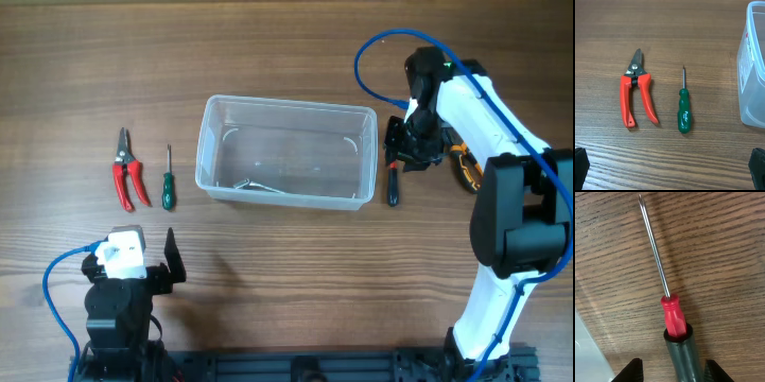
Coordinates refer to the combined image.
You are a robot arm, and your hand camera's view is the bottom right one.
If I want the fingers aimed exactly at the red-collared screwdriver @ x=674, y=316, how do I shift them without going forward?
right by 0.1cm, then up by 1.8cm

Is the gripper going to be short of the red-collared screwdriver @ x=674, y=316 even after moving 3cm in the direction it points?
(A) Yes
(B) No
(B)

